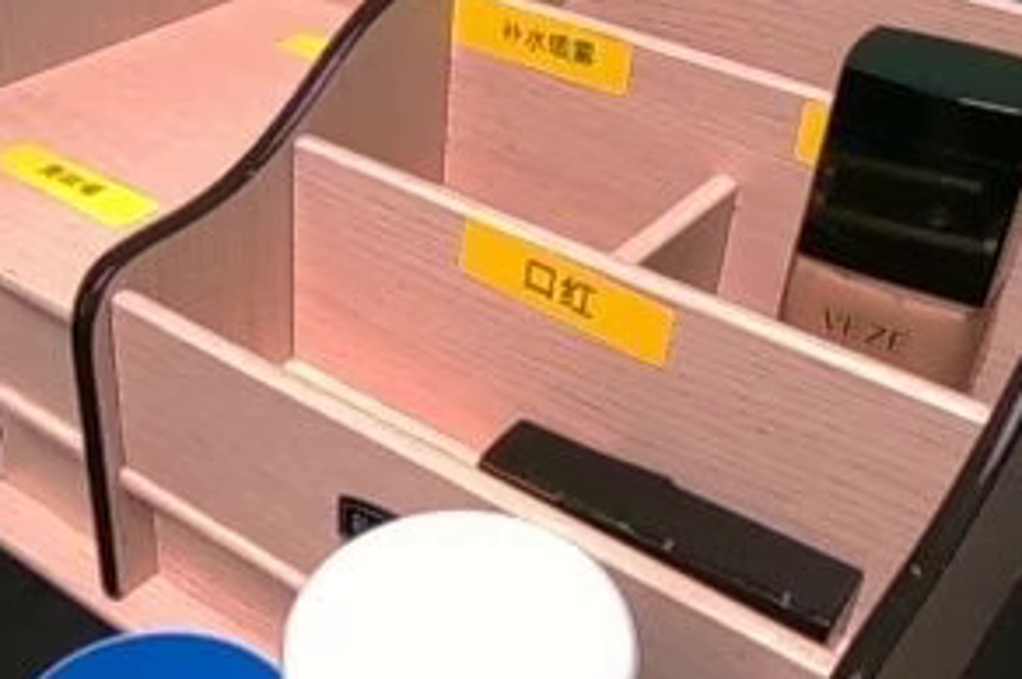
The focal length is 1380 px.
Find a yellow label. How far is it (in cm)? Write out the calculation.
Location: (568, 288)
Edge pixels: (464, 240), (671, 343)
Apparent span = √((671 − 464)² + (343 − 240)²) = 231 px
Physical span ≈ 4.9 cm
Distance = focal length × physical span ÷ apparent span = 1380 × 4.9 ÷ 231 = 29.3 cm
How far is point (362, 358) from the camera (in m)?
0.326
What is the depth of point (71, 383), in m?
0.307
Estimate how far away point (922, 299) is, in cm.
26.3
